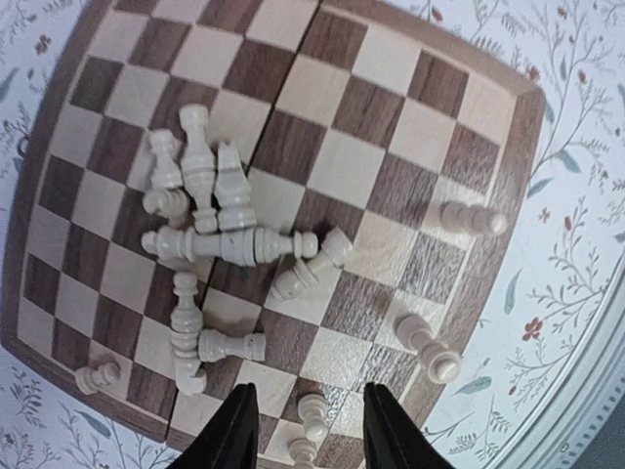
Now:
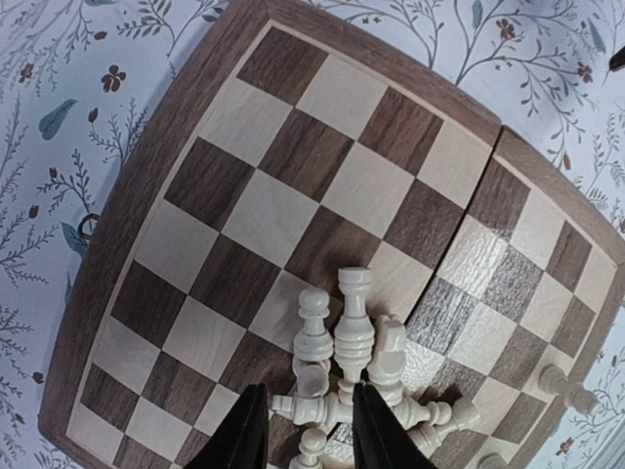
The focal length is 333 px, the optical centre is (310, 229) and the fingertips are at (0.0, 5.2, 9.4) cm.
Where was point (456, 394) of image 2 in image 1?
[328, 226]
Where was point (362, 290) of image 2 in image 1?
[198, 123]
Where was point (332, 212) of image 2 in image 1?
[178, 79]
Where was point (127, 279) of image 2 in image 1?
[47, 173]
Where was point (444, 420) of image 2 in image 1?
[311, 251]
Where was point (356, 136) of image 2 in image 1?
[194, 20]
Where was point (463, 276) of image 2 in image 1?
[305, 106]
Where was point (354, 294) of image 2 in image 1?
[191, 128]
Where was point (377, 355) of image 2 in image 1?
[218, 177]
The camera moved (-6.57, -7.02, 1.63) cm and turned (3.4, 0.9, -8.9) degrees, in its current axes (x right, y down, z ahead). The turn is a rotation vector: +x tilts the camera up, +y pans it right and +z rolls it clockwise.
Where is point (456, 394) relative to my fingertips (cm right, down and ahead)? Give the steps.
Same point in image 1: (328, 226)
Lens distortion: too large to triangulate
Estimated depth ≈ 14.1 cm
Right of the camera ≈ 7.3 cm
Down from the camera ≈ 8.2 cm
From the fingertips = (right, down, depth) - fingertips = (7.3, 8.2, 14.1) - (0.0, 5.2, 9.4) = (7.3, 3.0, 4.7) cm
Between the fingers? no
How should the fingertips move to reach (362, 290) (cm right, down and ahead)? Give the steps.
Same point in image 1: (198, 123)
Lens distortion: small
Corrected for the turn = (198, 123) rotated by (-3.4, -0.9, 8.9) degrees = (210, 128)
Parallax in y = 128 - 290 = -162 px
Pixels from centre = 128 - 229 = -101 px
Depth = (focal length × move down - pixels from centre × move ahead) / parallax = (333 × (-7.02) - (-101) × 1.63) / (-162) = (-2337.66 - (-164.63)) / (-162) = -2173.03 / (-162) = 13.4 cm
Right of the camera = (x - centre x) × depth / focal length = (362 - 310) × 13.4 / 333 = 2.1 cm
Down from the camera = (y - centre y) × depth / focal length = (290 - 229) × 13.4 / 333 = 2.5 cm
From the fingertips = (right, down, depth) - fingertips = (2.1, 2.5, 13.4) - (0.0, 5.2, 9.4) = (2.1, -2.7, 4.0) cm
Between the fingers? no
